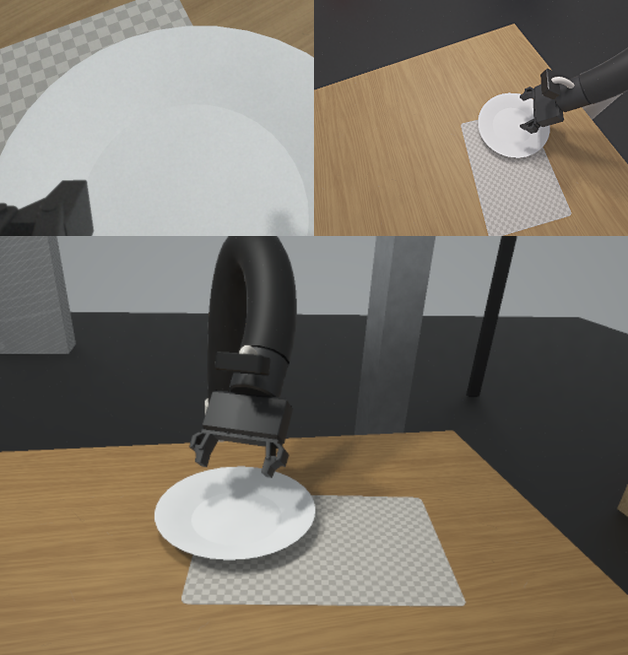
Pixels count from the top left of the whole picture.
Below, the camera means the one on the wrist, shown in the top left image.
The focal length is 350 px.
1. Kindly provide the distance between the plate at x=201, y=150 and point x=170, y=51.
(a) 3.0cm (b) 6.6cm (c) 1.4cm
(b)
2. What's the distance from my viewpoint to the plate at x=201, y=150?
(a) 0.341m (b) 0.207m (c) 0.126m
(b)
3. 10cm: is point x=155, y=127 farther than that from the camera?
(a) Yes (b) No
(a)
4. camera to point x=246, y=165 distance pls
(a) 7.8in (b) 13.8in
(a)
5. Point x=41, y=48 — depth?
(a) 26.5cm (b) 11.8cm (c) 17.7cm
(a)
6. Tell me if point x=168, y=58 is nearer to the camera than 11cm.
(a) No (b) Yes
(a)
